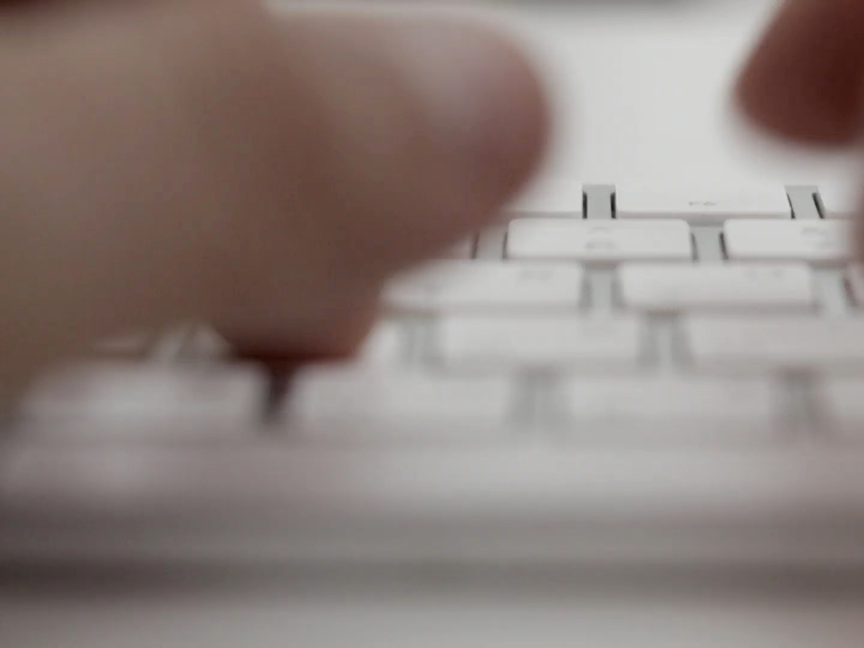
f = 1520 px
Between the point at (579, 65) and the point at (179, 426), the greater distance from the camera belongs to the point at (579, 65).
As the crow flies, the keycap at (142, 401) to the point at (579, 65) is 6 cm.
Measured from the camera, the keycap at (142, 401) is 10 cm away.
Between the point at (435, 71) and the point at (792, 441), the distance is 3 cm.
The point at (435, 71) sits 9 cm from the camera.
